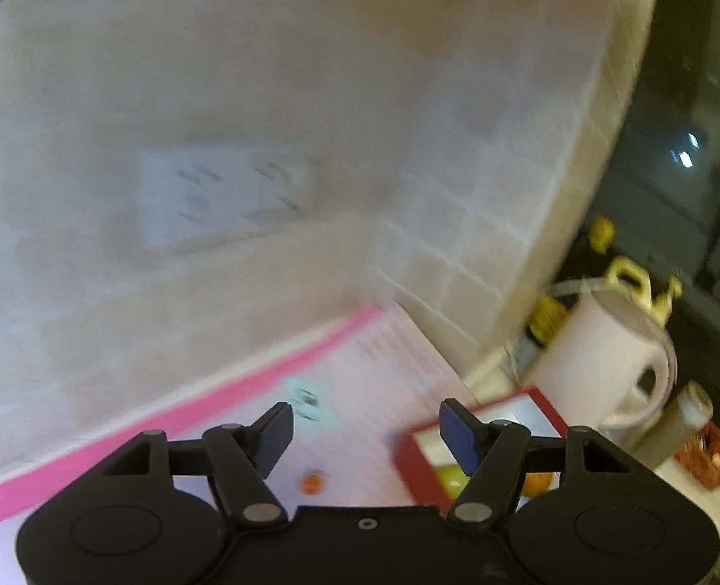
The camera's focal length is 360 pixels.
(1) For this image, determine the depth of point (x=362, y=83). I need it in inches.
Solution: Around 12.9 inches
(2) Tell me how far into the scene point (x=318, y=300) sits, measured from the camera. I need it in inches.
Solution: Around 18.9 inches
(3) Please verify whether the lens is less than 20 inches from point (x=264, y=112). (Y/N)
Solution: Y
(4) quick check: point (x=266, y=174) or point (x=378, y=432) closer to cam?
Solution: Point (x=266, y=174)
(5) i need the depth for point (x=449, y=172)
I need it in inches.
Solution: Around 16.0 inches
